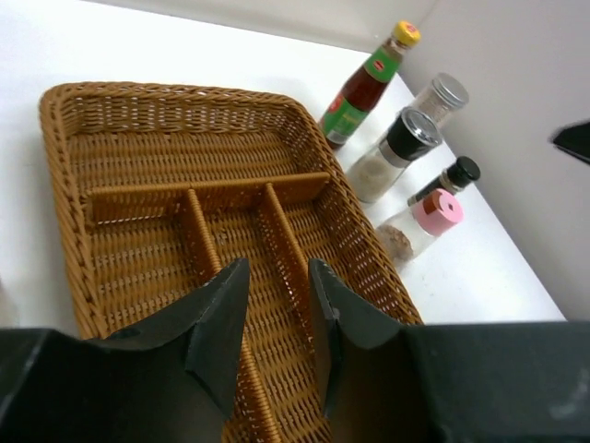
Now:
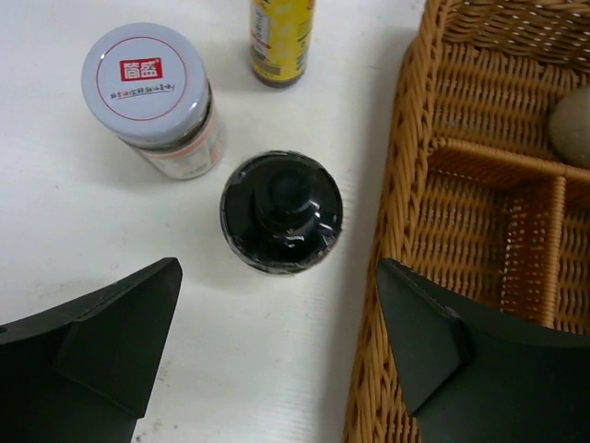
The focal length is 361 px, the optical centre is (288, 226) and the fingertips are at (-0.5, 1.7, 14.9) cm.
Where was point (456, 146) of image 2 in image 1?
[102, 192]
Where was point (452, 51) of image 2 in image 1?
[94, 139]
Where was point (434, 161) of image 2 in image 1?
[99, 212]
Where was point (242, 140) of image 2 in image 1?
out of view
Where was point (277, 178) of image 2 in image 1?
out of view
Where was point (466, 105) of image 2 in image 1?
[123, 171]
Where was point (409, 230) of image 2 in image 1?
[86, 266]
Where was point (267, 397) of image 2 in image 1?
out of view
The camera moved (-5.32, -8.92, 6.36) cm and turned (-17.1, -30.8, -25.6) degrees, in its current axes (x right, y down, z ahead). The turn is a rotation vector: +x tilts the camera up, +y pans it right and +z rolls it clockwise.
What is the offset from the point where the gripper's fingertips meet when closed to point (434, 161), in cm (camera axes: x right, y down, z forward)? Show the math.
Same point in image 1: (99, 212)
Lens distortion: small
Corrected for the turn = (99, 212) rotated by (17.1, 30.8, 25.6) degrees = (345, 71)
Parallax in y = 71 − 161 = -90 px
Pixels from centre = 71 − 226 = -155 px
Depth = (focal length × move down − pixels from centre × move ahead) ÷ parallax = (361 × (-8.92) − (-155) × 6.36) ÷ (-90) = (-3220.12 − (-985.8)) ÷ (-90) = -2234.32 ÷ (-90) = 24.8 cm
Right of the camera = (x − centre x) × depth ÷ focal length = (434 − 288) × 24.8 ÷ 361 = 10.0 cm
Down from the camera = (y − centre y) × depth ÷ focal length = (161 − 226) × 24.8 ÷ 361 = -4.5 cm
From the fingertips = (right, down, depth) − fingertips = (10.0, -4.5, 24.8) − (-0.5, 1.7, 14.9) = (10.5, -6.2, 9.9) cm
Between the fingers? no
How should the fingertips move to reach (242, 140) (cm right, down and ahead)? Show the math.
Same point in image 1: out of view, so can't triangulate
Estimated depth ≈ 27.7 cm
Right of the camera = (x − centre x) × depth ÷ focal length = (242 − 288) × 27.7 ÷ 361 = -3.5 cm
Down from the camera = (y − centre y) × depth ÷ focal length = (140 − 226) × 27.7 ÷ 361 = -6.6 cm
From the fingertips = (right, down, depth) − fingertips = (-3.5, -6.6, 27.7) − (-0.5, 1.7, 14.9) = (-3.0, -8.3, 12.8) cm
Between the fingers? no
